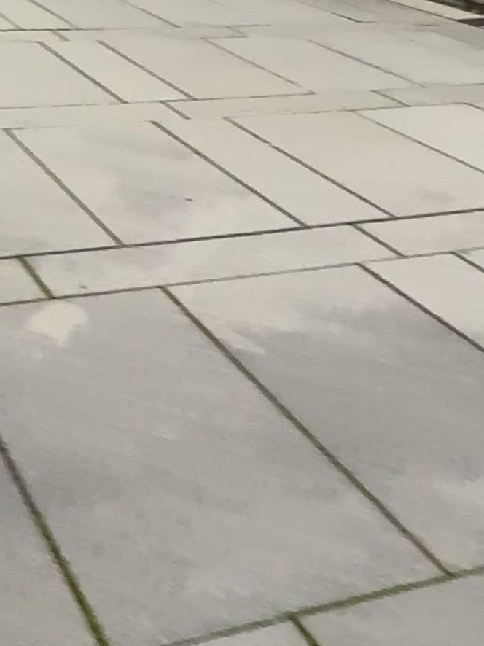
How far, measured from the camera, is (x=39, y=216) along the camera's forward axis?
14.2 ft

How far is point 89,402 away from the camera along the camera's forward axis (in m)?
3.02

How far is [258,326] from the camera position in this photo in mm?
3530

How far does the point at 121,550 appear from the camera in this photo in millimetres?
2424

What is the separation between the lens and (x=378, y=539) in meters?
2.52

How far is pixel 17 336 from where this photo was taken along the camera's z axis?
11.1ft

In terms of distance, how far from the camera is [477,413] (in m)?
3.07

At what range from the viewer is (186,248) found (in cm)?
410

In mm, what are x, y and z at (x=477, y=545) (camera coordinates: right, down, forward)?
(512, 482, 2514)

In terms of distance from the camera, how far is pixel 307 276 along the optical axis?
12.8ft
